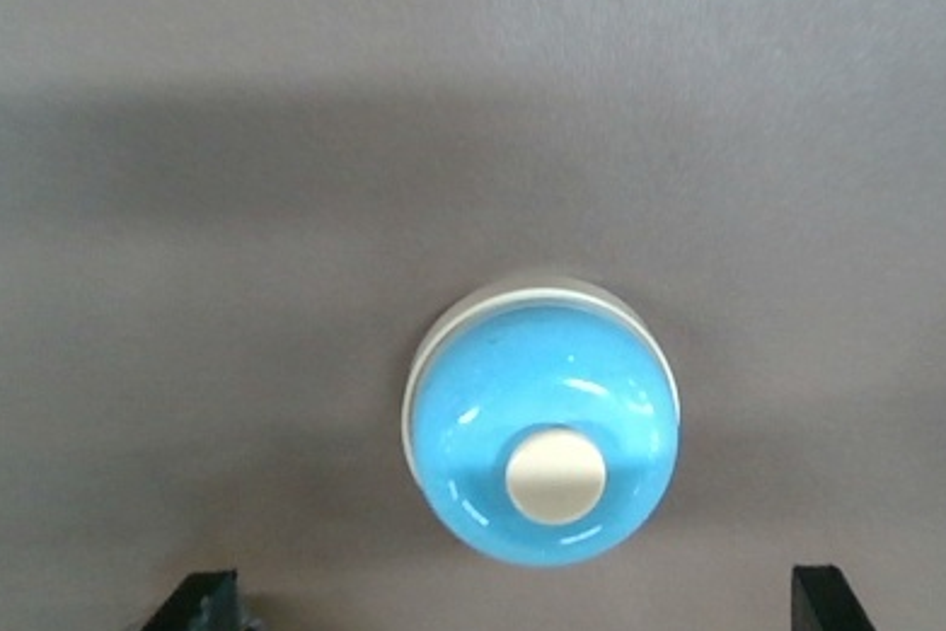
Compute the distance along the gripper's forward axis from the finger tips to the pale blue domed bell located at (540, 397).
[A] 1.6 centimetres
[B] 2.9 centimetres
[B] 2.9 centimetres
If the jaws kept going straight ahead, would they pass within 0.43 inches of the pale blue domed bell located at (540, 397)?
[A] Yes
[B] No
[B] No
